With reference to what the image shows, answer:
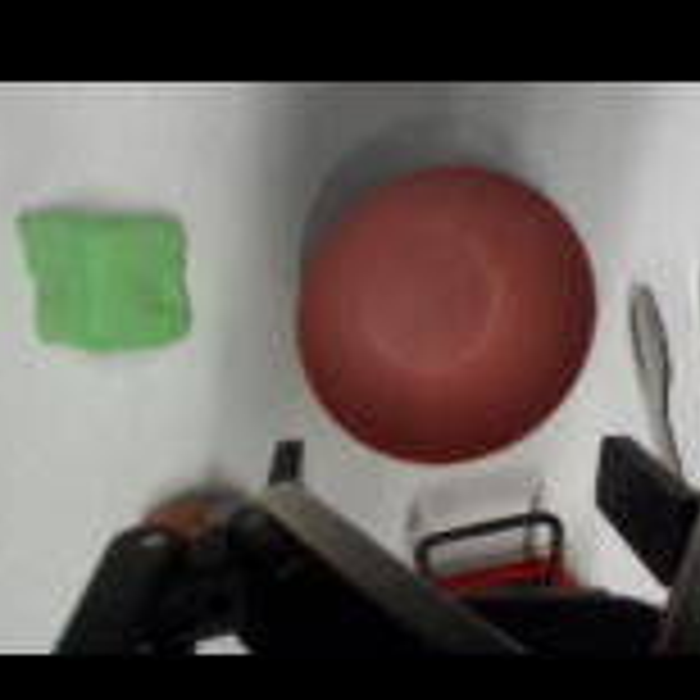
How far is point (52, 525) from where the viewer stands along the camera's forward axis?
38.8cm

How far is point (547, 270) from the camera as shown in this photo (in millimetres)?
336

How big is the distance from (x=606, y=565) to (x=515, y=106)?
13.94 inches

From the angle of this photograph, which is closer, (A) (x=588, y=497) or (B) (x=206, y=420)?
(B) (x=206, y=420)

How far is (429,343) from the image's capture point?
0.38 meters

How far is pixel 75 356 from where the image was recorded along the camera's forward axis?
0.36 meters

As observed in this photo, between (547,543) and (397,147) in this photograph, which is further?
(547,543)

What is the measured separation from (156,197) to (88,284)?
0.07 meters

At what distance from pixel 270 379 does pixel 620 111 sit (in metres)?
0.28

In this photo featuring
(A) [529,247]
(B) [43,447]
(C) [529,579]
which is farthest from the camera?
(C) [529,579]

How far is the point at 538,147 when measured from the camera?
357mm

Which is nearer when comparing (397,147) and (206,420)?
(397,147)

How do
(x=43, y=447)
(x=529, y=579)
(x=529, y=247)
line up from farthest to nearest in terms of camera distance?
(x=529, y=579) > (x=43, y=447) > (x=529, y=247)

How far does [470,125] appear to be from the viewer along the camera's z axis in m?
0.35

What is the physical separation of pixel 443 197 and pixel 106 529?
32.7 cm

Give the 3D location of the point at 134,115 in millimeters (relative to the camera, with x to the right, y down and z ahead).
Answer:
(-128, -139, 331)

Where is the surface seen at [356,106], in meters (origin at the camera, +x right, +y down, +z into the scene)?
(0.004, -0.148, 0.341)

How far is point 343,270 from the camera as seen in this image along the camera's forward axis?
0.34 metres

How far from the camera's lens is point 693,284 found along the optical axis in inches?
15.33

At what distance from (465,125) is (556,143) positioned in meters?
0.06

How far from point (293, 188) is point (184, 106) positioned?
78mm

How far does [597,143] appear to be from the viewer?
360 mm

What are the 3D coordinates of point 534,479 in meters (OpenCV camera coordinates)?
(0.139, 0.099, 0.415)
